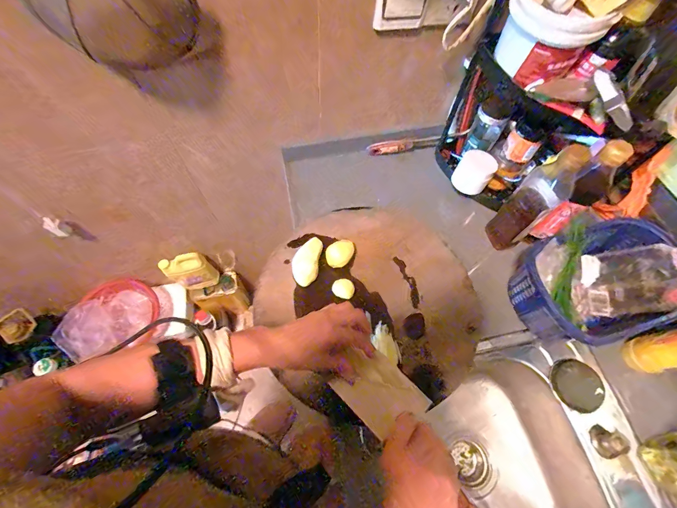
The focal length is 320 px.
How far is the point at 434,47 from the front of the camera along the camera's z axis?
59.0 cm

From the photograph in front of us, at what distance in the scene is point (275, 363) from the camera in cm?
39.6

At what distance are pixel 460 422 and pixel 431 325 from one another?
10.74 inches

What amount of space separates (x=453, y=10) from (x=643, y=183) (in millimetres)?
424

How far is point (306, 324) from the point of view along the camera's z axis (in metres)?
0.421

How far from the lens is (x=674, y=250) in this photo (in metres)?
0.506

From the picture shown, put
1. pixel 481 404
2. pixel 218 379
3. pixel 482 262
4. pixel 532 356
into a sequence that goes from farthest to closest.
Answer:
1. pixel 482 262
2. pixel 481 404
3. pixel 532 356
4. pixel 218 379

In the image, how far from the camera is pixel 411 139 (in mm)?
739

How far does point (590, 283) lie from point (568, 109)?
337 mm

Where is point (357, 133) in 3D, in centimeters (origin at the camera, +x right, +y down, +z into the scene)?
(4.2, -26.7, 71.3)

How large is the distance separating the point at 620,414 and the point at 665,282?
8.88 inches

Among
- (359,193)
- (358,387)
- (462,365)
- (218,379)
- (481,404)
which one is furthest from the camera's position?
(359,193)

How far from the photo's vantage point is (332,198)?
807mm

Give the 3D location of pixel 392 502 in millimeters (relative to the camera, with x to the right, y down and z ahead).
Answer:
(57, 263, 341)

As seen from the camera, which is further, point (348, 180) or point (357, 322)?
point (348, 180)

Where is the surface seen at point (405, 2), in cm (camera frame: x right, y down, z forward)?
(10.6, -39.5, 50.5)

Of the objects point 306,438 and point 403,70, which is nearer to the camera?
point 306,438

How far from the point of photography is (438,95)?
0.669 m

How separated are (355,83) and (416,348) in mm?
499

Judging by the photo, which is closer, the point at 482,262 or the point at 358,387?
the point at 358,387

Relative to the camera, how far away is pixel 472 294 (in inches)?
21.99

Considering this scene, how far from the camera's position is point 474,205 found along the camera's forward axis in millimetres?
810

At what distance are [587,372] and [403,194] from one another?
51.8 centimetres
